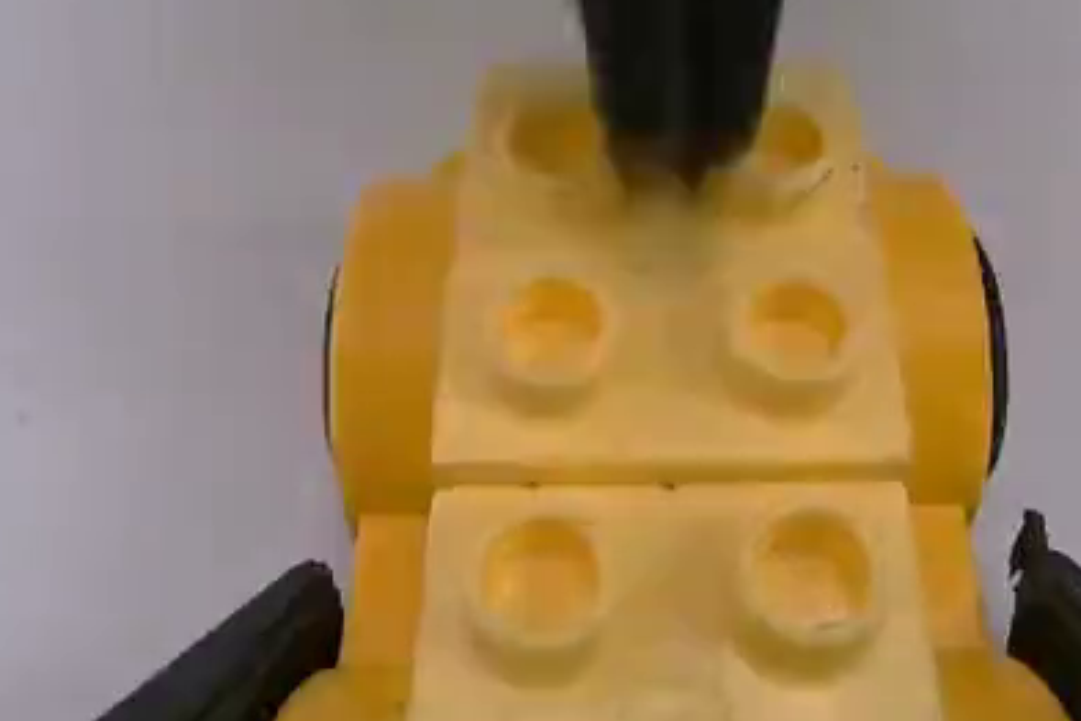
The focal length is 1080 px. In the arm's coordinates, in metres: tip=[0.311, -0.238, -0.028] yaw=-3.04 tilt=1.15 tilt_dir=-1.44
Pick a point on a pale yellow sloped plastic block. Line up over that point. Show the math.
Pale yellow sloped plastic block: at (672, 683)
Spot straight below the gripper: (681, 617)
Error right in the picture ≈ 0.000 m
Error up in the picture ≈ -0.015 m
Picture right, in the arm's axes = (cos(yaw), sin(yaw)) = (cos(-3.04), sin(-3.04)) = (-0.995, -0.101)
Picture up, in the arm's axes = (-sin(yaw), cos(yaw)) = (0.101, -0.995)
Move = error right × picture right + error up × picture up = 0.000 × (-0.995, -0.101) + (-0.015) × (0.101, -0.995) = (-0.002, 0.015) m
Goal = tip + move = (0.311, -0.238) + (-0.002, 0.015) = (0.309, -0.223) m
Distance to move = √((-0.002)² + 0.015²) = 0.015 m
Lined up before moving (within 0.02 m)? 0.015 < 0.02, so yes
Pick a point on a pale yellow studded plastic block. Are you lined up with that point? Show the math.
Pale yellow studded plastic block: at (647, 339)
Spot straight below the gripper: (681, 617)
Error right in the picture ≈ 0.000 m
Error up in the picture ≈ 0.006 m
Picture right, in the arm's axes = (cos(yaw), sin(yaw)) = (cos(-3.04), sin(-3.04)) = (-0.995, -0.101)
Picture up, in the arm's axes = (-sin(yaw), cos(yaw)) = (0.101, -0.995)
Move = error right × picture right + error up × picture up = 0.000 × (-0.995, -0.101) + 0.006 × (0.101, -0.995) = (0.001, -0.006) m
Goal = tip + move = (0.311, -0.238) + (0.001, -0.006) = (0.312, -0.244) m
Distance to move = √(0.001² + (-0.006)²) = 0.006 m
Lined up (within 0.02 m)? 0.006 < 0.02, so yes
